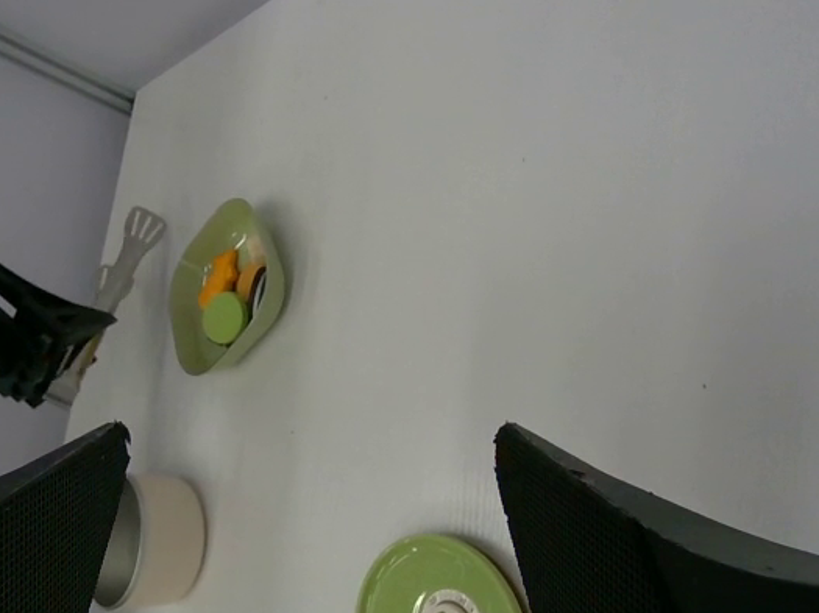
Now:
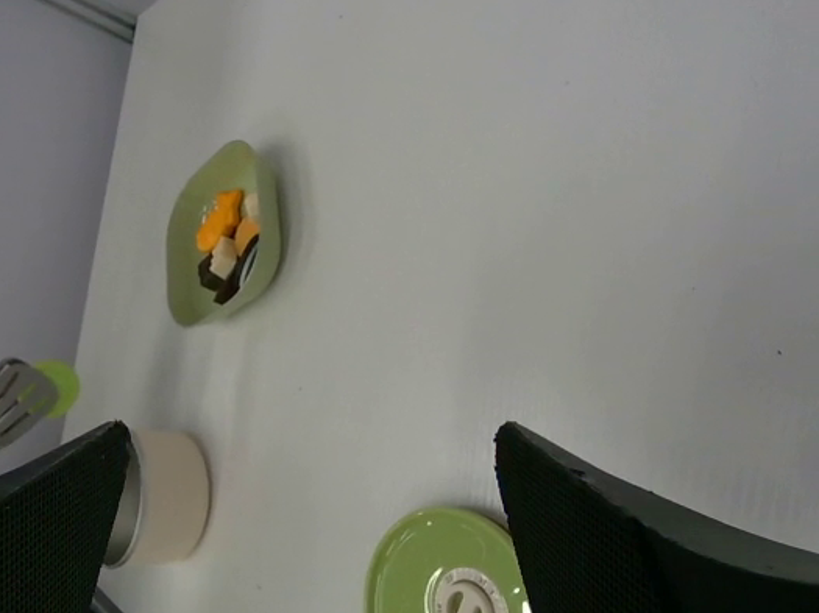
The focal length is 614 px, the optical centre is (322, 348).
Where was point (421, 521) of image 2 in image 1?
[408, 547]
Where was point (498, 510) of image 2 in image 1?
[478, 535]
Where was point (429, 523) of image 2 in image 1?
[415, 549]
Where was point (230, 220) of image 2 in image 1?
[229, 275]
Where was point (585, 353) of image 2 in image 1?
[546, 391]
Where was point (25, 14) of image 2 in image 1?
[32, 89]
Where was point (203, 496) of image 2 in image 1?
[199, 538]
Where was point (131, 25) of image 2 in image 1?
[130, 99]
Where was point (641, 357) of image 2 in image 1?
[593, 394]
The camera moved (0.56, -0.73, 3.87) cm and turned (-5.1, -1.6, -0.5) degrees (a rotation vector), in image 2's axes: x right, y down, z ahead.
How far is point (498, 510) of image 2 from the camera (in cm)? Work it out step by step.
In image 1: (478, 535)
Lens distortion: small
Without the rotation = (478, 535) rotated by (5.1, 1.6, 0.5) degrees = (491, 479)
Parallax in y = 479 - 510 = -31 px
Pixels from centre = 479 - 348 = 131 px
Depth = (focal length × move down - pixels from centre × move ahead) / parallax = (614 × (-0.73) - 131 × 3.87) / (-31) = (-448.22 - 506.97) / (-31) = -955.19 / (-31) = 30.8 cm
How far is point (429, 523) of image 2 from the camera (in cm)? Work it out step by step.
In image 1: (415, 549)
Lens distortion: small
Without the rotation = (415, 549) rotated by (5.1, 1.6, 0.5) degrees = (429, 492)
Parallax in y = 492 - 523 = -31 px
Pixels from centre = 492 - 348 = 144 px
Depth = (focal length × move down - pixels from centre × move ahead) / parallax = (614 × (-0.73) - 144 × 3.87) / (-31) = (-448.22 - 557.28) / (-31) = -1005.5 / (-31) = 32.4 cm
